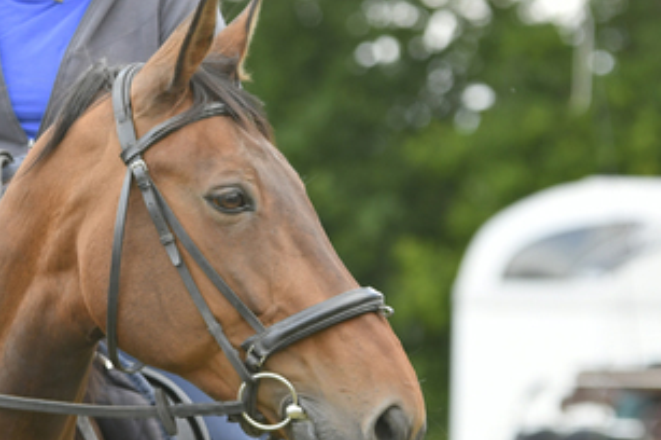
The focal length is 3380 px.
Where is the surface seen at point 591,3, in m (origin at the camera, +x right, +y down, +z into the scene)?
(3.23, -2.68, 41.93)

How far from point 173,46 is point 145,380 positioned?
4.24 ft

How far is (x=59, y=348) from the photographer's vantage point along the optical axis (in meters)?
5.74

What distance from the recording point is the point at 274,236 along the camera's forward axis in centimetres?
527

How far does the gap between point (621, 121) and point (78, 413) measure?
34465 mm

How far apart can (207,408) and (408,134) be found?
3878 cm

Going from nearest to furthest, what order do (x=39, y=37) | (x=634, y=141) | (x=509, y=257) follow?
(x=39, y=37) < (x=509, y=257) < (x=634, y=141)

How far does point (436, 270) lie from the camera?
136 ft

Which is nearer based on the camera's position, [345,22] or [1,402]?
[1,402]

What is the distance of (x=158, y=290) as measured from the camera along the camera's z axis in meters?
5.37

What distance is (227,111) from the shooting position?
550 cm

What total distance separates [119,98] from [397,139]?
38.4m

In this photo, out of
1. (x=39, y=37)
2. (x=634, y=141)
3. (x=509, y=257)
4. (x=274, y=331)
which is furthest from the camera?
(x=634, y=141)

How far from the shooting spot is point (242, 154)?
17.6 ft

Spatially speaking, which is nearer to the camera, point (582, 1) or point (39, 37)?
point (39, 37)

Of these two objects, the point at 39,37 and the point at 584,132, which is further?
the point at 584,132

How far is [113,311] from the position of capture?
5.40 m

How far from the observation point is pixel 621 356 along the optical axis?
31668 mm

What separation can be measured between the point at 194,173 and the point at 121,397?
4.43 feet

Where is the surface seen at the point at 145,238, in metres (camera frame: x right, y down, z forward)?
(-0.30, 0.03, 5.40)

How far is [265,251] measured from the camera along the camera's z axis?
5.25 metres

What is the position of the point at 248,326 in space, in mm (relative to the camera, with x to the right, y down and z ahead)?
(-127, 165, 5231)

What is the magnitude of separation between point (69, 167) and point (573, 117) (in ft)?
113
